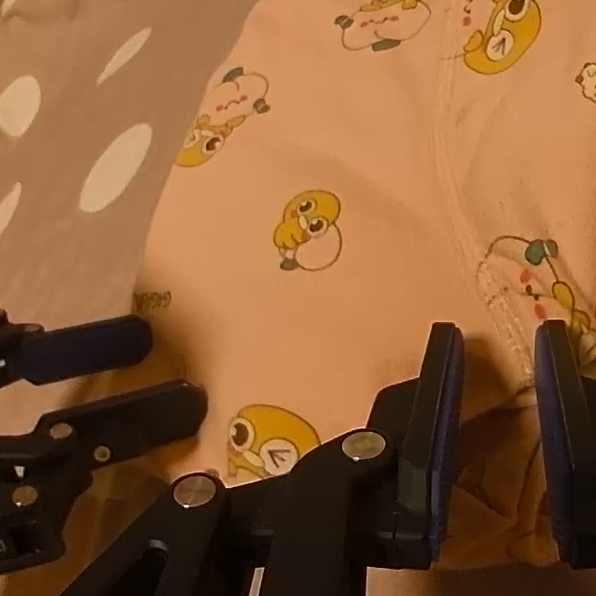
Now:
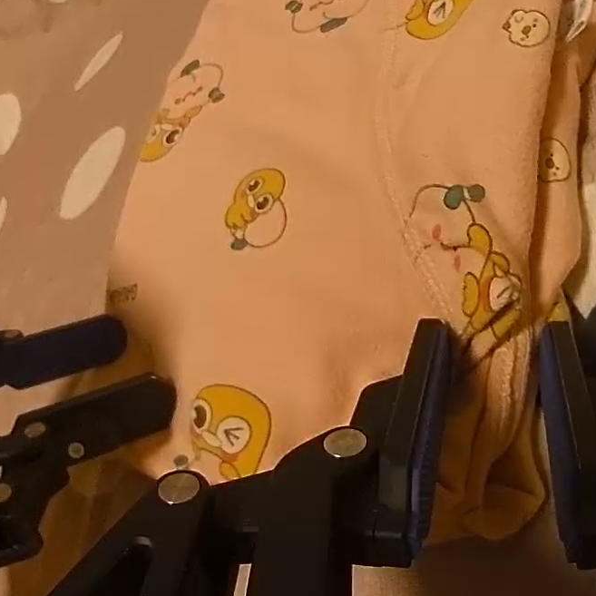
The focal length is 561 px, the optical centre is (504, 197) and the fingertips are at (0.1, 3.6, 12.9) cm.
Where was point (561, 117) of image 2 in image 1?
out of view
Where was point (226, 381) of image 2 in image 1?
[271, 402]
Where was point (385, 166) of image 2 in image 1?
[449, 205]
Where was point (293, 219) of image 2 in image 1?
[349, 245]
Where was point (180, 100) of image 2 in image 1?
[222, 107]
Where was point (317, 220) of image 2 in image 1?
[376, 250]
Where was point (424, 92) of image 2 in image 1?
[485, 131]
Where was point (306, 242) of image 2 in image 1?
[363, 270]
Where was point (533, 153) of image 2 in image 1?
out of view
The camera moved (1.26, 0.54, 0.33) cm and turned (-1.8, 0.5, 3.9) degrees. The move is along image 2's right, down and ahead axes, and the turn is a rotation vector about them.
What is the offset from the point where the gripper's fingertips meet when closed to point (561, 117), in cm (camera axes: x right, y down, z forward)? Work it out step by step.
Match in image 1: out of view, so can't triangulate
Depth by eye: about 13.4 cm
Right of the camera = (x - centre x) * depth / focal length = (561 - 504) * 13.4 / 561 = 1.4 cm
Down from the camera = (y - centre y) * depth / focal length = (117 - 197) * 13.4 / 561 = -1.9 cm
Offset = (right, down, depth) - fingertips = (1.4, -1.9, 13.4) - (0.1, 3.6, 12.9) = (1.3, -5.5, 0.5) cm
Is that point where the fingertips would close? no
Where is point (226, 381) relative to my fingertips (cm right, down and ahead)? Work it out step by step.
Match in image 1: (271, 402)
Lens distortion: too large to triangulate
Depth by eye: about 12.4 cm
Right of the camera: about -7.0 cm
Down from the camera: about 4.6 cm
Offset = (right, down, depth) - fingertips = (-7.0, 4.6, 12.4) - (0.1, 3.6, 12.9) = (-7.1, 1.0, -0.5) cm
Is that point where the fingertips would close? no
